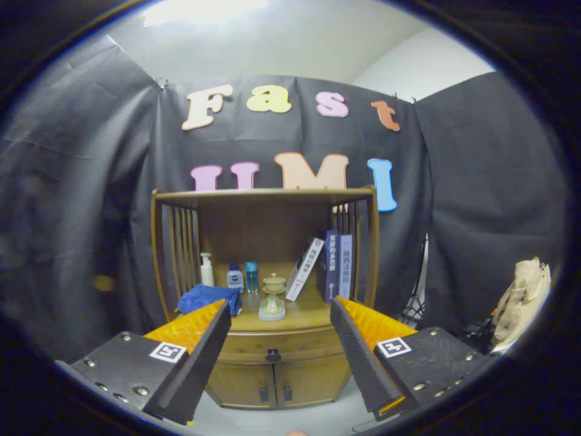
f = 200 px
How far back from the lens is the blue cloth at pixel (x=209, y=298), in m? approx. 0.482 m
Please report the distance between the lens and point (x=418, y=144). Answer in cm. approx. 102.3 cm
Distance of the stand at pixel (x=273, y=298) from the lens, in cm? approx. 50.9 cm
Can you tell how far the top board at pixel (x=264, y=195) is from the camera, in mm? approx. 439 mm
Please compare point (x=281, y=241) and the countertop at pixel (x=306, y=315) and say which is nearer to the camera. the countertop at pixel (x=306, y=315)
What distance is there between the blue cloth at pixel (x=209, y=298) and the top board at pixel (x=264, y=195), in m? approx. 0.362 m
